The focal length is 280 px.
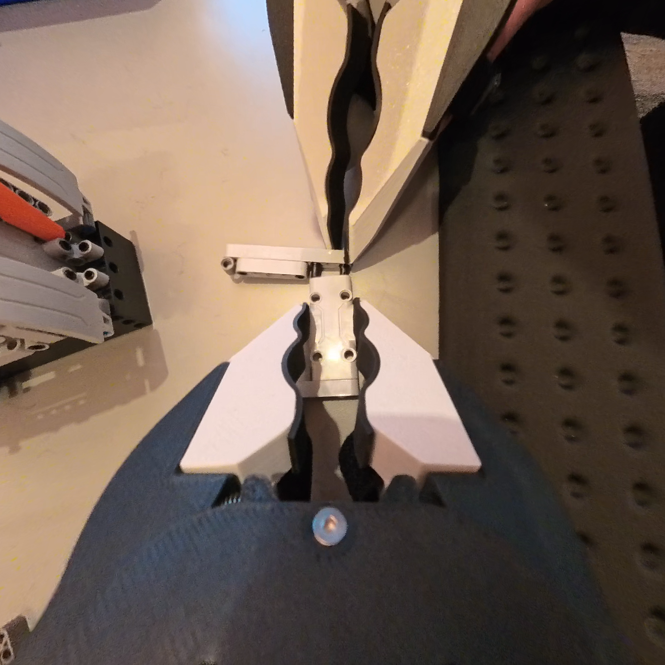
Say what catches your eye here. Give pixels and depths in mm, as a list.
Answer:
- dark studded mat (557, 287): 131 mm
- black block (118, 280): 148 mm
- beam (277, 260): 156 mm

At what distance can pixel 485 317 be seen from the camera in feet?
0.431

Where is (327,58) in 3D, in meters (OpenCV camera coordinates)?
(-0.002, -0.108, 0.110)

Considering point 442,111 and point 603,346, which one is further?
point 603,346

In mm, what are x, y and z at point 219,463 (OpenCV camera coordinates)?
(-25, 30, 63)

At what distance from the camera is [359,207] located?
13.0 centimetres

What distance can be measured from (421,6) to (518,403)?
150 millimetres

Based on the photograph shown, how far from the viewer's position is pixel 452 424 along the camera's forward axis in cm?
7.2

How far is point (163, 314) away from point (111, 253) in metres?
0.040

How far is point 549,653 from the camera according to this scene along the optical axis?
0.037 m

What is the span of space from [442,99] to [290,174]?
10.3 centimetres

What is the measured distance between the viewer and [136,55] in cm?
20.4

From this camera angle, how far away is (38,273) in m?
0.102

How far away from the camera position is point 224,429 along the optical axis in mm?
71

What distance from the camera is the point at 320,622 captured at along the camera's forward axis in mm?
39

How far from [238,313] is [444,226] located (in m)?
0.125

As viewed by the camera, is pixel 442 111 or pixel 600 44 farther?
pixel 600 44

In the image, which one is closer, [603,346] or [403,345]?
[403,345]
